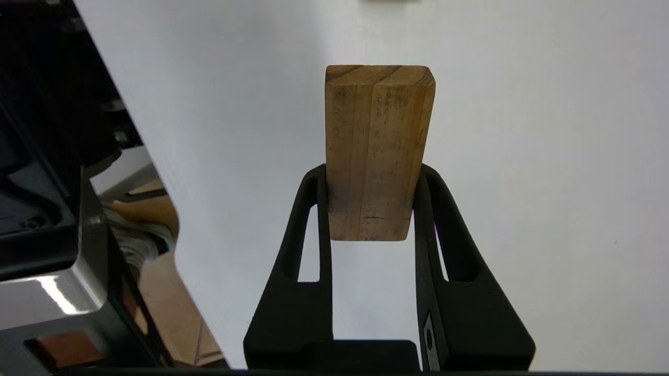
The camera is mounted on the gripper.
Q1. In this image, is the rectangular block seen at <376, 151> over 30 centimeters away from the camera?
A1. nope

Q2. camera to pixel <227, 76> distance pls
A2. 24.5 centimeters

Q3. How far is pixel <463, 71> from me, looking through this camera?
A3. 26.7 centimeters

